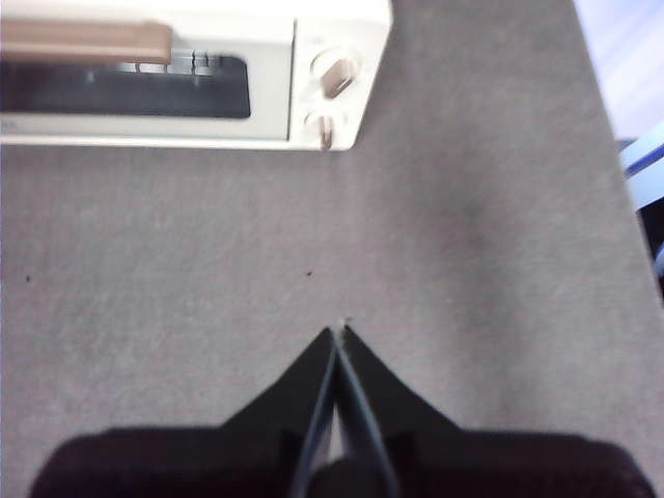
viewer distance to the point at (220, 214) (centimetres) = 46
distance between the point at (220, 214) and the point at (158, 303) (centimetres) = 10
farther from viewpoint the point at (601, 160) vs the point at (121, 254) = point at (601, 160)
